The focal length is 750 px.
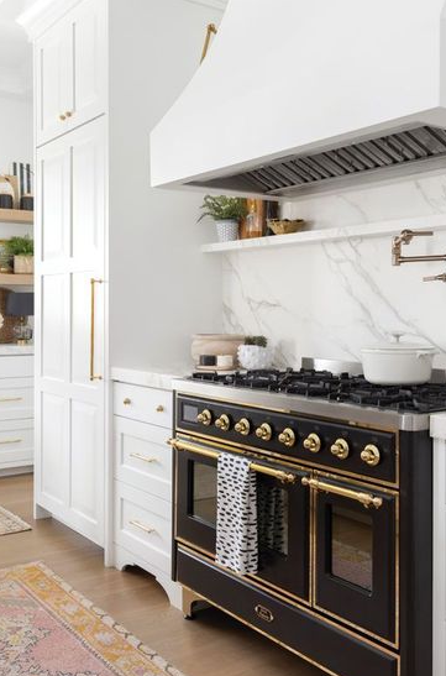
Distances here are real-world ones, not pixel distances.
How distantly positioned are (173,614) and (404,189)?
176 centimetres

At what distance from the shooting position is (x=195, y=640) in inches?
99.9

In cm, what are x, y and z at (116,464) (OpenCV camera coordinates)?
(-46, 55, 326)

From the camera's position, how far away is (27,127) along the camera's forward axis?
225 inches

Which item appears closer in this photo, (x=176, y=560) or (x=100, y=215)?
(x=176, y=560)

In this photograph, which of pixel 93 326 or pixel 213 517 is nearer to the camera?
pixel 213 517

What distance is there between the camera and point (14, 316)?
550 centimetres

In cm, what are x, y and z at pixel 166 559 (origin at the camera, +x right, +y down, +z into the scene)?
(-22, 84, 286)

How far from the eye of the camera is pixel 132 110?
332 cm

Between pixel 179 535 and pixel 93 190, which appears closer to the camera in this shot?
pixel 179 535

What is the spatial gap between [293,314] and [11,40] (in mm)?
2960

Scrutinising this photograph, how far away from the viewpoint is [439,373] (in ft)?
8.07

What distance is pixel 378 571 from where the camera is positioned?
6.07ft

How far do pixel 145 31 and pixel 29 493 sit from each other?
2800mm

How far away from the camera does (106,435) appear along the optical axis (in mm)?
3292

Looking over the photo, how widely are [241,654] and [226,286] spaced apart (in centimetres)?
173

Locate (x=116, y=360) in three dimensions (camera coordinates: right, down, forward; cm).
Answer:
(-46, 10, 329)

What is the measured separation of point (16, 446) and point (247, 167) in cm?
333

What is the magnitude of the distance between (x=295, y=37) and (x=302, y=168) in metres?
0.76

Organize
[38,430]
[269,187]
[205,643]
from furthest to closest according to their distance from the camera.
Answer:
[38,430] > [269,187] > [205,643]

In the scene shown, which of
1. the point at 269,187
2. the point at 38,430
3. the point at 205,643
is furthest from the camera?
the point at 38,430

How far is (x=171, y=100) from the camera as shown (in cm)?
343

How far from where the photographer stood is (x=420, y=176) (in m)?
2.56
